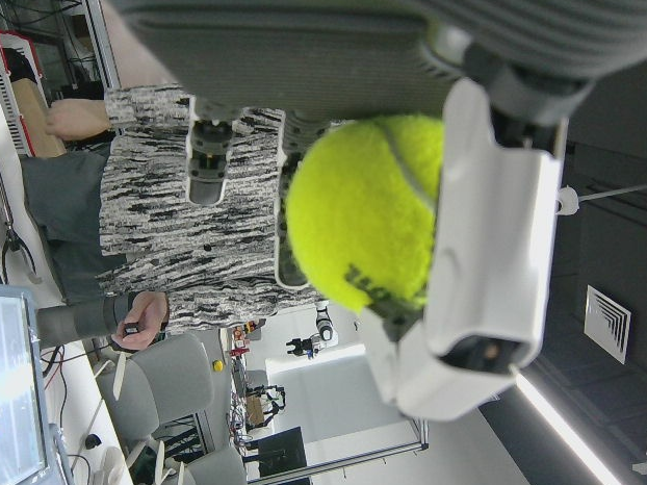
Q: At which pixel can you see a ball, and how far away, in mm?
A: (367, 211), 99mm
